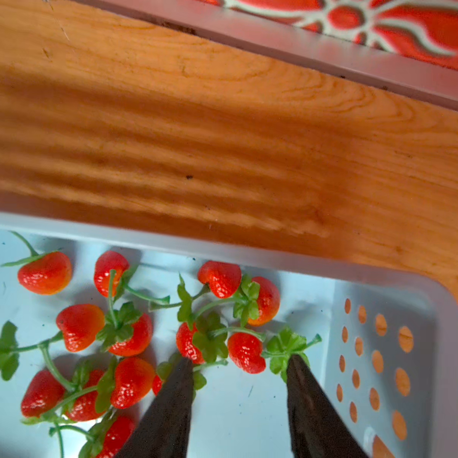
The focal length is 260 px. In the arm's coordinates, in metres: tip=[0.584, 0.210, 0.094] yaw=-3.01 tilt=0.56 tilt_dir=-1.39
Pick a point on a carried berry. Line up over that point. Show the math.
Carried berry: at (245, 345)
Going straight down, the gripper lands at: (246, 323)
Offset right in the picture ≈ 0.000 m
Offset up in the picture ≈ -0.011 m
Picture right, in the arm's axes = (cos(yaw), sin(yaw)) = (cos(-3.01), sin(-3.01)) = (-0.991, -0.131)
Picture up, in the arm's axes = (-sin(yaw), cos(yaw)) = (0.131, -0.991)
Move = offset right × picture right + offset up × picture up = 0.000 × (-0.991, -0.131) + (-0.011) × (0.131, -0.991) = (-0.001, 0.011) m
Target = tip + move = (0.584, 0.210) + (-0.001, 0.011) = (0.583, 0.221) m
Distance to move = √((-0.001)² + 0.011²) = 0.011 m
Lined up already (within 0.02 m)? 0.011 < 0.02, so yes
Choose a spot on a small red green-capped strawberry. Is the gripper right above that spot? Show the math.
Small red green-capped strawberry: at (219, 275)
Going straight down, the gripper lands at: (246, 323)
Offset right in the picture ≈ -0.016 m
Offset up in the picture ≈ 0.028 m
Picture right, in the arm's axes = (cos(yaw), sin(yaw)) = (cos(-3.01), sin(-3.01)) = (-0.991, -0.131)
Picture up, in the arm's axes = (-sin(yaw), cos(yaw)) = (0.131, -0.991)
Move = offset right × picture right + offset up × picture up = -0.016 × (-0.991, -0.131) + 0.028 × (0.131, -0.991) = (0.020, -0.026) m
Target = tip + move = (0.584, 0.210) + (0.020, -0.026) = (0.604, 0.184) m
Distance to move = √(0.020² + (-0.026)²) = 0.033 m
Lined up (within 0.02 m)? 0.033 ≥ 0.02, so no
